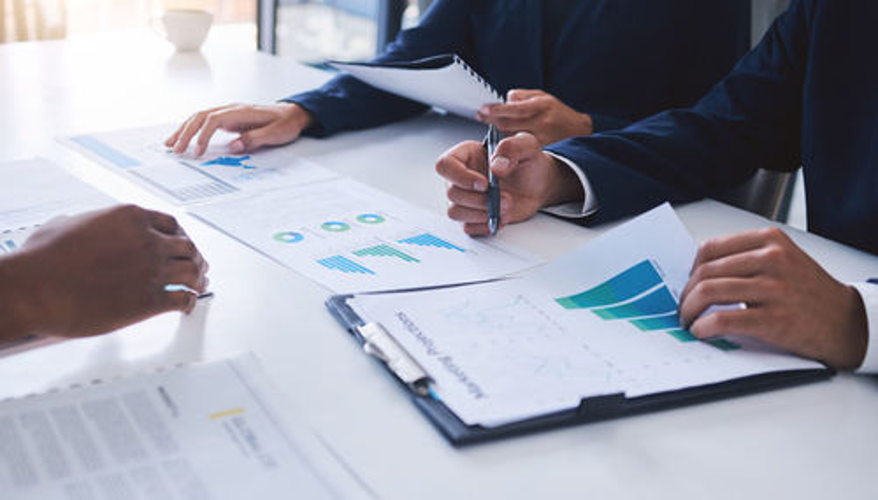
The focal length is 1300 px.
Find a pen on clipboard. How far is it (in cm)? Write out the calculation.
Position in the image: (492, 181)
Opposite edges: (492, 125), (494, 234)
Size in pixels = √((494 − 492)² + (234 − 125)²) = 109 px
True size ≈ 11.2 cm
Distance from the camera = focal length × true size / size in pixels = 1300 × 11.2 / 109 = 133.6 cm
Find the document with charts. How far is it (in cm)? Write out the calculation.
Position in the image: (569, 332)
Opposite edges: (362, 318), (819, 364)
Size in pixels = √((819 − 362)² + (364 − 318)²) = 459 px
True size ≈ 36.9 cm
Distance from the camera = focal length × true size / size in pixels = 1300 × 36.9 / 459 = 104.5 cm
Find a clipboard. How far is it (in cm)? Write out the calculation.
Position in the image: (546, 421)
Opposite edges: (329, 309), (831, 376)
Size in pixels = √((831 − 329)² + (376 − 309)²) = 506 px
True size ≈ 38.1 cm
Distance from the camera = focal length × true size / size in pixels = 1300 × 38.1 / 506 = 97.9 cm
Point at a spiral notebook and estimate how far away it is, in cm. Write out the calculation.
Position in the image: (429, 83)
Opposite edges: (331, 64), (501, 97)
Size in pixels = √((501 − 331)² + (97 − 64)²) = 173 px
True size ≈ 19.9 cm
Distance from the camera = focal length × true size / size in pixels = 1300 × 19.9 / 173 = 149.5 cm
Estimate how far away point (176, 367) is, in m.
0.984
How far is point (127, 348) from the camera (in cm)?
101.3
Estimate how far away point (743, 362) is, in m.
1.032
